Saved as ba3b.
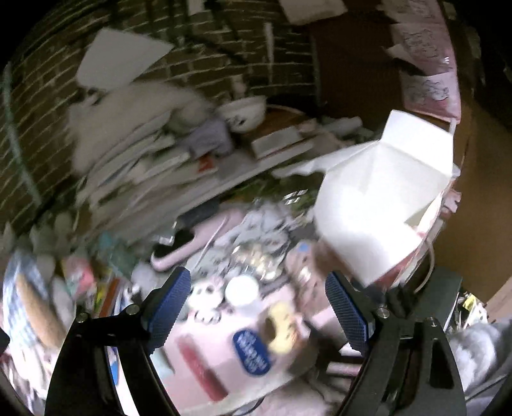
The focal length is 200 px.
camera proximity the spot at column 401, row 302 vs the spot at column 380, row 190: the spot at column 401, row 302
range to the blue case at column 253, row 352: 18.5 cm
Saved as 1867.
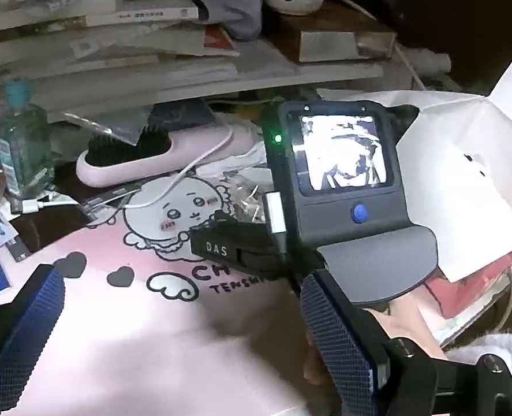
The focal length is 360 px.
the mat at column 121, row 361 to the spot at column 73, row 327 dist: 4.3 cm
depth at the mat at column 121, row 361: 21.3 cm
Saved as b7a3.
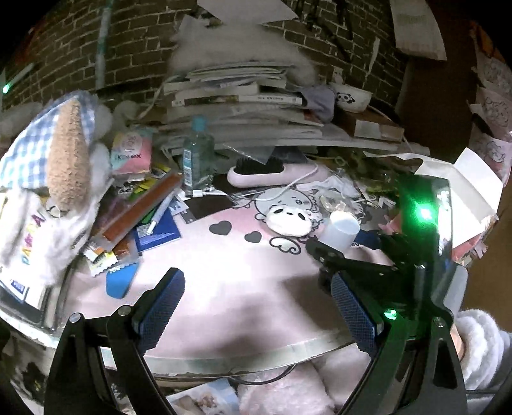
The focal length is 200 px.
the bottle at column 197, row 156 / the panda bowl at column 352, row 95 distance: 35.8 cm
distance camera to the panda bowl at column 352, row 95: 33.8 cm
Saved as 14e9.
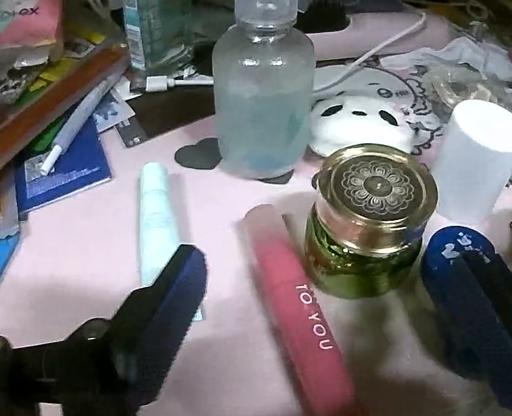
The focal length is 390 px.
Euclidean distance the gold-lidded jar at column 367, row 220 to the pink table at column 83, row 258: 12.9 cm
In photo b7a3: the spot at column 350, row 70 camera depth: 52.7 cm
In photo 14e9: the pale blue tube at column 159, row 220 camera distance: 17.2 cm
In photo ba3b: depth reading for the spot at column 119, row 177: 29.9 cm
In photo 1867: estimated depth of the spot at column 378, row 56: 44.9 cm
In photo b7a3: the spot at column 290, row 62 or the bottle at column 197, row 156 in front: the bottle at column 197, row 156
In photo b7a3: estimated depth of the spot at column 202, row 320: 15.8 cm
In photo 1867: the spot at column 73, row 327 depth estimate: 21.8 cm
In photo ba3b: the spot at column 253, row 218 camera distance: 38.5 cm
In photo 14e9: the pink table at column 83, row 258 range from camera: 17.2 cm
